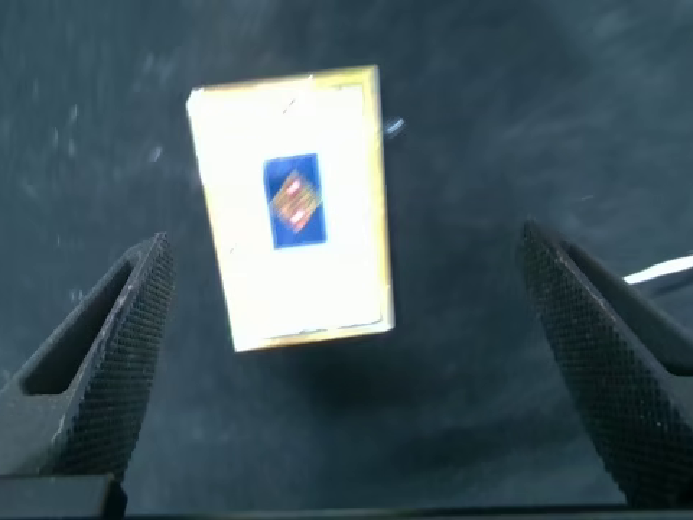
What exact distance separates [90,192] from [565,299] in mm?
161

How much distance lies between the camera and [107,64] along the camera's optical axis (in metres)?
0.155

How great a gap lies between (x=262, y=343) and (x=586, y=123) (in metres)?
0.152

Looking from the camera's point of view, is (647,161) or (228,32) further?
(647,161)

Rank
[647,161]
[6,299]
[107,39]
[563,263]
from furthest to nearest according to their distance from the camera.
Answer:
[647,161]
[6,299]
[107,39]
[563,263]

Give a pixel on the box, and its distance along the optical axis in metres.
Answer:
[292,205], 0.164 metres

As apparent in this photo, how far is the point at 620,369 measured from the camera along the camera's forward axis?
0.087 m

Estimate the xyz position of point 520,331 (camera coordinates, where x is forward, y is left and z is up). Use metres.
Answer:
(0.214, -0.077, -0.032)

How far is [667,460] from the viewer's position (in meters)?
0.075

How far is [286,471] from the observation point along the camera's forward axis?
0.728 ft

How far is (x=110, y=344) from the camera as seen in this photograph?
0.084 meters

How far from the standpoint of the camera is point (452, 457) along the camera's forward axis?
232 millimetres

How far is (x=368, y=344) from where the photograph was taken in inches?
8.09

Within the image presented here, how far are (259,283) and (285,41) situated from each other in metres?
0.087

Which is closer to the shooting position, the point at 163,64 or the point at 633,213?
the point at 163,64

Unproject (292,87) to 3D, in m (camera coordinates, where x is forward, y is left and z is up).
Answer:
(0.151, 0.018, 0.057)

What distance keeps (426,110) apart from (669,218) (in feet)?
0.380

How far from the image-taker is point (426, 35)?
16.8 cm
